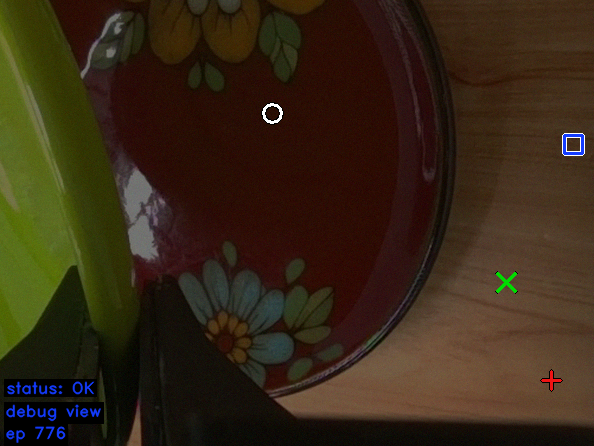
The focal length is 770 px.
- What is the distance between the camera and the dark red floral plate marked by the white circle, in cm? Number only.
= 21.9
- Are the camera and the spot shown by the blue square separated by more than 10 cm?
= Yes.
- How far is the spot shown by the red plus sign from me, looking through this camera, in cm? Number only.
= 21.7
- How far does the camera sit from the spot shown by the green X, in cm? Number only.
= 21.6
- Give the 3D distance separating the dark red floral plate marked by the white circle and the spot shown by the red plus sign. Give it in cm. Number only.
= 10.1
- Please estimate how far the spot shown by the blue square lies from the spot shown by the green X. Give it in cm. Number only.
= 3.9
